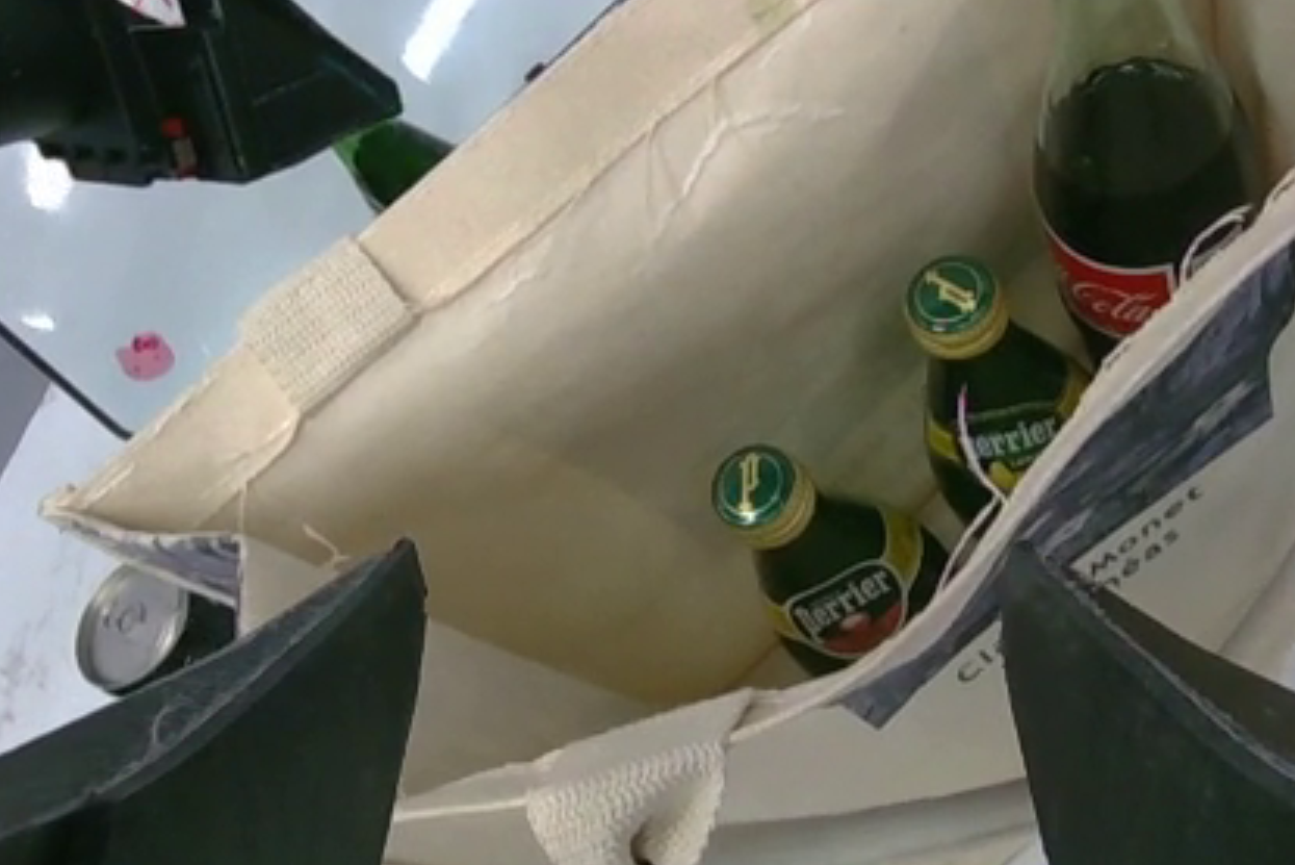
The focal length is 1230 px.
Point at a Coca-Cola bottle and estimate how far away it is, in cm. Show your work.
Position in the image: (1149, 179)
Edges: (1042, 115), (1217, 67)
Span in pixels = √((1217 - 1042)² + (115 - 67)²) = 181 px
Real span ≈ 4.5 cm
Distance from the camera = focal length · real span / span in pixels = 1230 · 4.5 / 181 = 30.6 cm
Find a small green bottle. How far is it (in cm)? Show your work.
Position in the image: (394, 154)
Edges: (357, 178), (419, 131)
Span in pixels = √((419 - 357)² + (178 - 131)²) = 78 px
Real span ≈ 3.4 cm
Distance from the camera = focal length · real span / span in pixels = 1230 · 3.4 / 78 = 53.6 cm
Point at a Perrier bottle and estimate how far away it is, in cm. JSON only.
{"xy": [844, 563], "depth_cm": 38.1}
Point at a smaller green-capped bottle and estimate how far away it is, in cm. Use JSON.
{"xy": [1025, 388], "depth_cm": 37.2}
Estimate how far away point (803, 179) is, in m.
0.330
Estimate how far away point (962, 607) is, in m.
0.225
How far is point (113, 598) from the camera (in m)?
0.476
